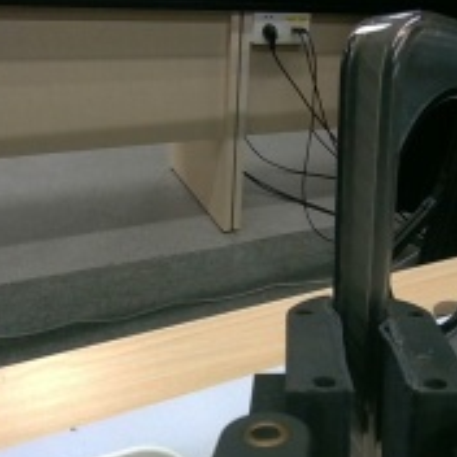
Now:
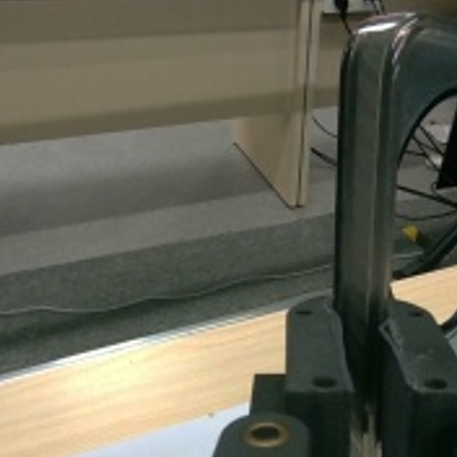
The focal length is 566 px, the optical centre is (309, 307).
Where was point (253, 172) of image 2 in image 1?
[188, 197]
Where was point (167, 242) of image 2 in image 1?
[96, 266]
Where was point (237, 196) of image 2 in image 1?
[171, 220]
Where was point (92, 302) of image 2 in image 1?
[13, 326]
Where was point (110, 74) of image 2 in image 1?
[35, 96]
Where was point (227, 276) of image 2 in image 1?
[156, 300]
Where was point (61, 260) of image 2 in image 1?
out of view
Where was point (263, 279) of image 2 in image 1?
[193, 302]
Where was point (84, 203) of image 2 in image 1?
[11, 226]
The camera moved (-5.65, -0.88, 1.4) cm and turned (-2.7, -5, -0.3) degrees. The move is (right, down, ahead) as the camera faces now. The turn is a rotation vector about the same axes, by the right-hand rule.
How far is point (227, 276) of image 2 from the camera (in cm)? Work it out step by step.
In image 1: (156, 300)
Lens distortion: small
With the camera's turn undone = (156, 300) rotated by (2.7, 5, 0.3) degrees = (208, 273)
Shift in x = 208 - 227 = -19 px
Pixels from centre = 208 - 309 = -101 px
Depth = (focal length * move right - pixels from centre * move ahead) / shift = (566 * (-5.65) - (-101) * 1.4) / (-19) = (-3197.9 - (-141.4)) / (-19) = -3056.5 / (-19) = 160.9 cm
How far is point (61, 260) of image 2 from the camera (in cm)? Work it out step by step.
In image 1: out of view, so can't triangulate
Estimated depth ~ 161.0 cm
